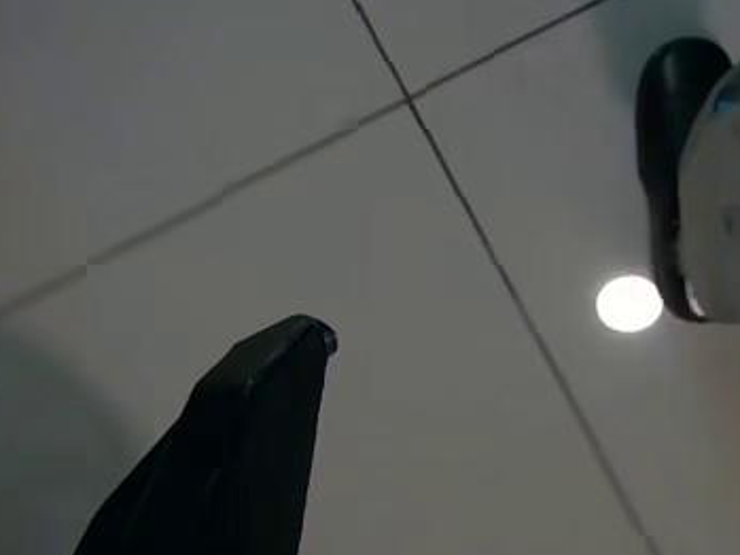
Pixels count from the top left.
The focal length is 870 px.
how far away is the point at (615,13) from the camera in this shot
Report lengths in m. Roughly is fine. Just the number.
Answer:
0.54
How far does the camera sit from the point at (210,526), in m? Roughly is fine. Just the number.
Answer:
0.08
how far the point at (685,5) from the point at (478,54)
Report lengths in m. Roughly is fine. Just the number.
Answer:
0.14
